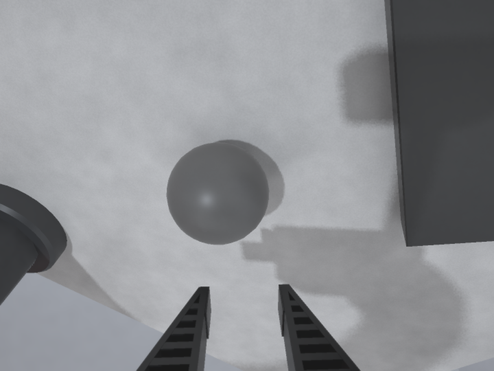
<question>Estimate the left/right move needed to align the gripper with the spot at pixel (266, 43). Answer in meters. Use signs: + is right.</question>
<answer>0.012</answer>
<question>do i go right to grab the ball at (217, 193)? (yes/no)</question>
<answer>no</answer>
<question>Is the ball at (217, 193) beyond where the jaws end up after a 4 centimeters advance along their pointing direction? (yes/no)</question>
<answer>no</answer>
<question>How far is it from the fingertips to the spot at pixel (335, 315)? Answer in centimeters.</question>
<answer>16.4</answer>
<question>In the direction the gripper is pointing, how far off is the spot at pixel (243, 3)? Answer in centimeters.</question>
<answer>4.8</answer>
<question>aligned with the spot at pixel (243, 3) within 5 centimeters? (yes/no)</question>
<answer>no</answer>
